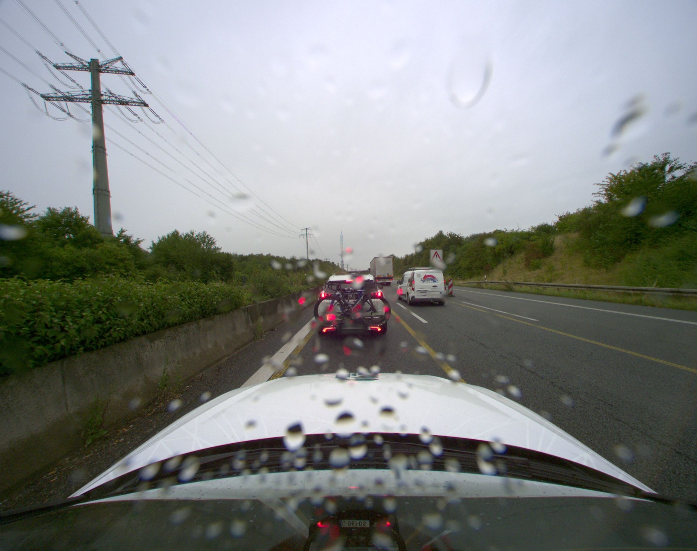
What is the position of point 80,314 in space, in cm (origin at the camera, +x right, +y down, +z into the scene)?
(-276, 40, 263)

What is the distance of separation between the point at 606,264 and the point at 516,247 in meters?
17.2

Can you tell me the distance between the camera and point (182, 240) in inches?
1755

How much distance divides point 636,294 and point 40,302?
18680 mm

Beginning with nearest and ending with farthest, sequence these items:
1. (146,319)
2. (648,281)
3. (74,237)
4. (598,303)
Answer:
1. (146,319)
2. (598,303)
3. (648,281)
4. (74,237)

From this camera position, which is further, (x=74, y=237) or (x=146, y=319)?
(x=74, y=237)

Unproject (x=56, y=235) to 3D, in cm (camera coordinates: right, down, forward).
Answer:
(-3285, -421, 2886)

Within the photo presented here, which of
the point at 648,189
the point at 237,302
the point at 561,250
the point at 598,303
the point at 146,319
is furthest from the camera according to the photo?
the point at 561,250

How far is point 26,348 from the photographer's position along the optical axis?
2081 mm

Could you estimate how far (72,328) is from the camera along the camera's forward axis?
2.51 meters

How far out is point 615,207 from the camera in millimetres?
21238

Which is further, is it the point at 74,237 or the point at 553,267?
the point at 74,237

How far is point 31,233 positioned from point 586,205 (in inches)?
1782

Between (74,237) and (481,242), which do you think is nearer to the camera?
(74,237)

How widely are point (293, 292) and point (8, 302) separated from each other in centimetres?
889

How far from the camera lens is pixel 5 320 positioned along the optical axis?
6.54ft

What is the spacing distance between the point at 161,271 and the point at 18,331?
3615cm

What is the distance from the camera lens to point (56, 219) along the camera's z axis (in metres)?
29.6

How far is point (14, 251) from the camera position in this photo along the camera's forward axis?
61.9 feet

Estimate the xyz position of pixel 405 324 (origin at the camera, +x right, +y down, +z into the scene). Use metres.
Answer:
(1.58, 1.52, 7.98)

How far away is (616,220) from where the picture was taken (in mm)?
20985

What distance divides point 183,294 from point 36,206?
36594mm

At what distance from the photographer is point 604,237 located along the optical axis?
65.1ft
